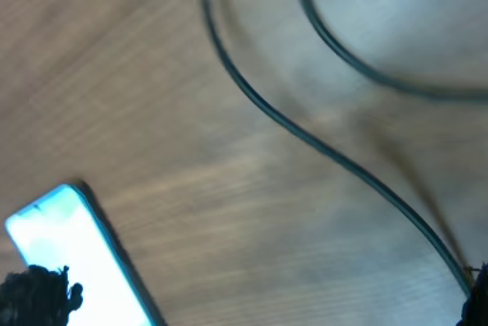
How far from the tips of my gripper is the phone? Measure in millimetres. 224 mm
